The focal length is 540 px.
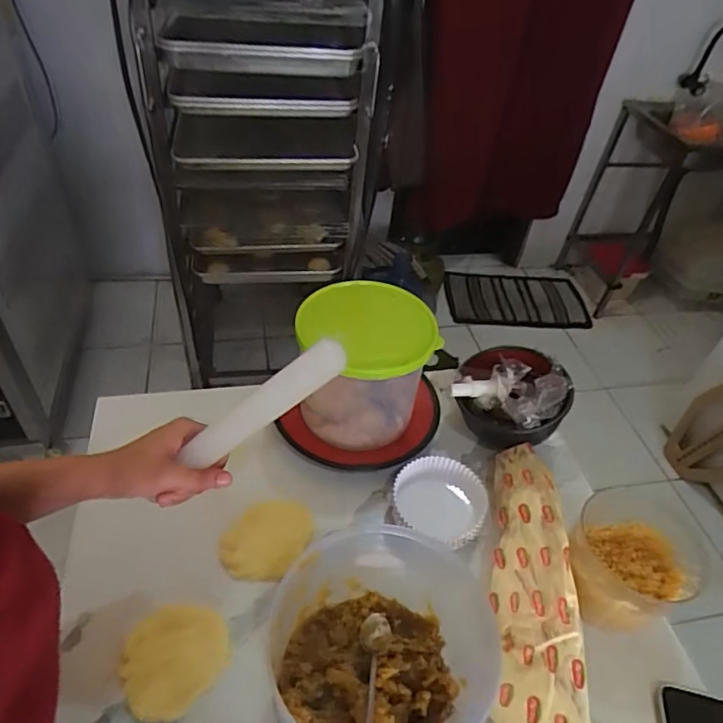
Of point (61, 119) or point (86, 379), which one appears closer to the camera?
point (61, 119)

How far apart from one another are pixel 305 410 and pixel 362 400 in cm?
7.2

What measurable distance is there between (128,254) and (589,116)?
1883 mm

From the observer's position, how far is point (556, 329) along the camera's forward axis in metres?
2.257

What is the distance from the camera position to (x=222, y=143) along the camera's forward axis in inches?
43.85

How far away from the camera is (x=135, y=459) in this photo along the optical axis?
0.422 m

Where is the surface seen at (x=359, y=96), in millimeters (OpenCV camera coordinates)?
(-4, -549, 1129)

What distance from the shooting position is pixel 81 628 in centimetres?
49.5

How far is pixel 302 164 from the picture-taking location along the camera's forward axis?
1138mm

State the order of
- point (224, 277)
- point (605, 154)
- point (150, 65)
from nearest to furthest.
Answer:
point (150, 65), point (224, 277), point (605, 154)

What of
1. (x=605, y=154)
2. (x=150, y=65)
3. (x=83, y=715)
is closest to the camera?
(x=83, y=715)

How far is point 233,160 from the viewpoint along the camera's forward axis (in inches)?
43.94

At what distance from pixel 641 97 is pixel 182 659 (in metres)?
2.376

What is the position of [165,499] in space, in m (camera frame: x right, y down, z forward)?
(-0.159, 0.111, 0.441)

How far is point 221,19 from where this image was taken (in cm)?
91.6

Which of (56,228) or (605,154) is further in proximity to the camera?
(605,154)

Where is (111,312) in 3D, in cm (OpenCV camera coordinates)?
(-85.2, -16.6, 185.8)

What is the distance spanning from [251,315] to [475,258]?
1.125 metres

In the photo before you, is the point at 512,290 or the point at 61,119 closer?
the point at 61,119

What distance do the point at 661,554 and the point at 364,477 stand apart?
0.322 m

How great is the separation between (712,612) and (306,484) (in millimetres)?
1373

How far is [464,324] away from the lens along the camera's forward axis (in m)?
2.253

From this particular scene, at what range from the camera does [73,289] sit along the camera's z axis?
5.970ft
